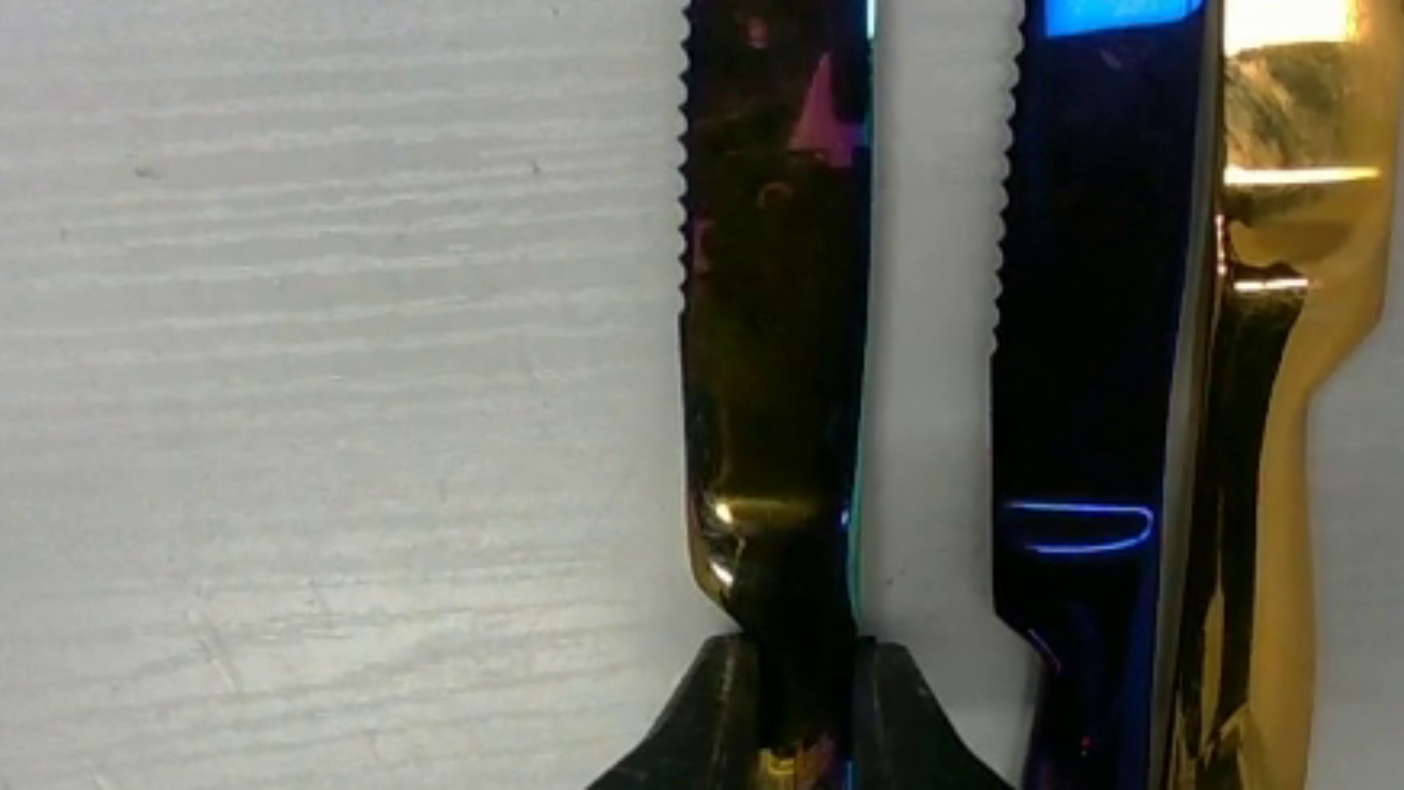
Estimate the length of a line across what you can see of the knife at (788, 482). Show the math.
Actual span ≈ 1.8 cm
Endpoints: (690, 481), (857, 483)
Span in pixels = √((857 − 690)² + (483 − 481)²) = 167 px
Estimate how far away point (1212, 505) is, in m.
0.138
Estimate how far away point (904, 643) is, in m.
0.148
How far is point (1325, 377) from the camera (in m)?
0.134
